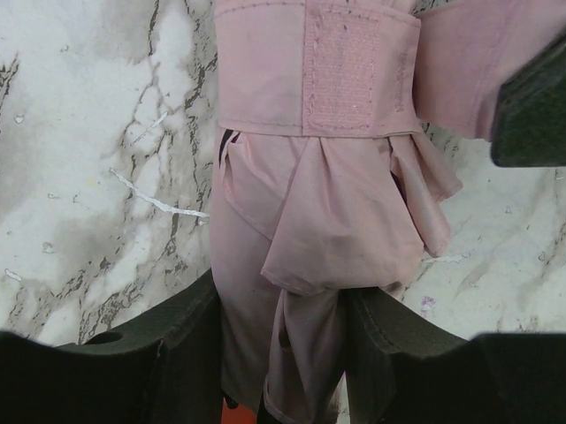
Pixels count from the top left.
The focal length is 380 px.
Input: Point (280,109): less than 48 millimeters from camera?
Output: no
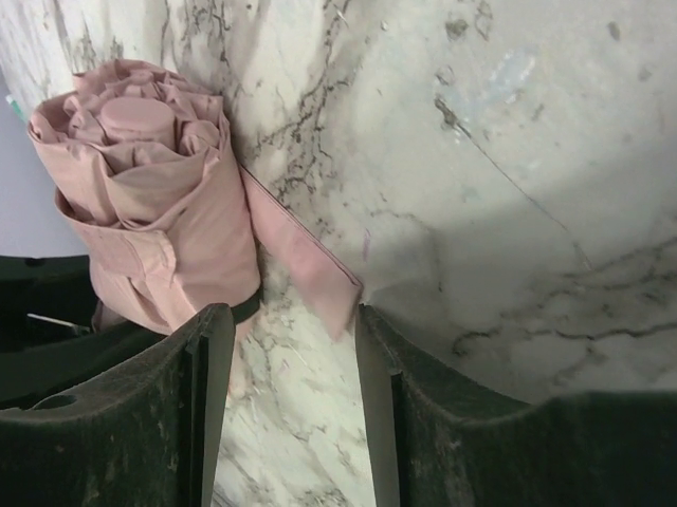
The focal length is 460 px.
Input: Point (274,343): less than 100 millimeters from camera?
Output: no
